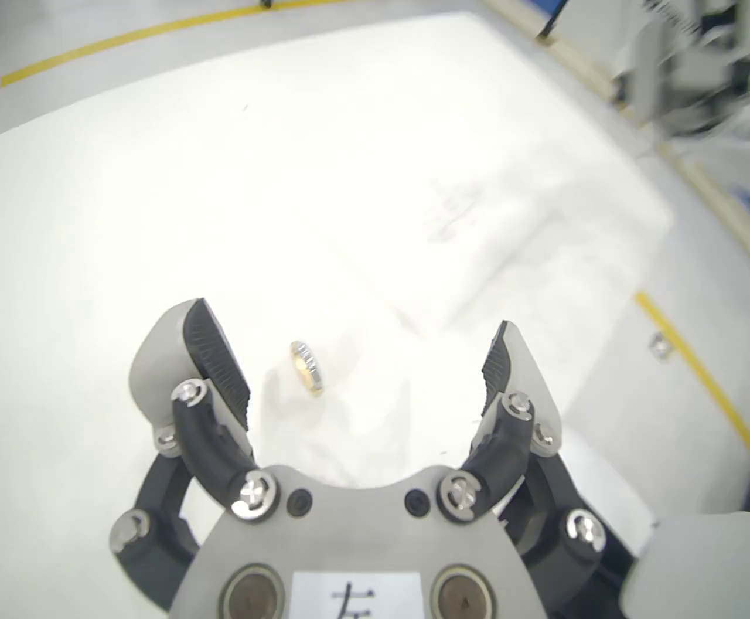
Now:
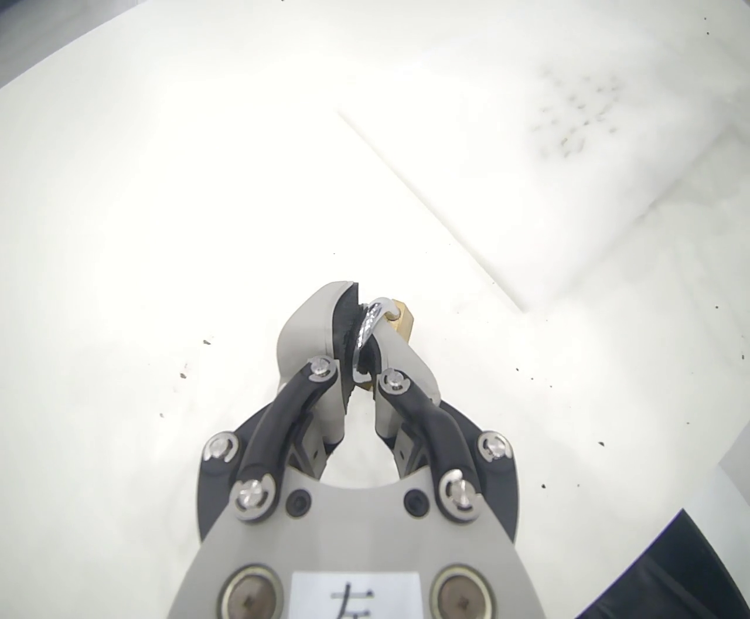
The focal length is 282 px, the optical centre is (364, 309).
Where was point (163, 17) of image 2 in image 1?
[146, 109]
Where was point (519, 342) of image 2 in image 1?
[421, 358]
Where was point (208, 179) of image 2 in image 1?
[200, 250]
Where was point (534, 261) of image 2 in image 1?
[428, 307]
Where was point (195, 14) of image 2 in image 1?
[176, 112]
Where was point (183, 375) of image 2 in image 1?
hidden
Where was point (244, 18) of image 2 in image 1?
[219, 122]
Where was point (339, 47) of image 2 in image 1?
[295, 157]
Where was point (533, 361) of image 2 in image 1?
[430, 370]
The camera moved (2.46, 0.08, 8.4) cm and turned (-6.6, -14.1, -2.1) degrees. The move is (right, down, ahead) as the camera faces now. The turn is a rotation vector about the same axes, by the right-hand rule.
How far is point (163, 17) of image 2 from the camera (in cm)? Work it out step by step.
Same point in image 1: (146, 109)
Lens distortion: too large to triangulate
Depth ≈ 21.8 cm
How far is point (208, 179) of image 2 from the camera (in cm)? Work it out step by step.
Same point in image 1: (200, 250)
Lens distortion: small
Corrected for the turn = (200, 250) rotated by (6.6, 14.1, 2.1) degrees = (282, 218)
Parallax in x = 282 − 208 = 74 px
Pixels from centre = 282 − 364 = -82 px
Depth = (focal length × move right − pixels from centre × move ahead) / parallax = (282 × 2.46 − (-82) × 8.4) / 74 = (693.72 − (-688.8)) / 74 = 1382.52 / 74 = 18.7 cm
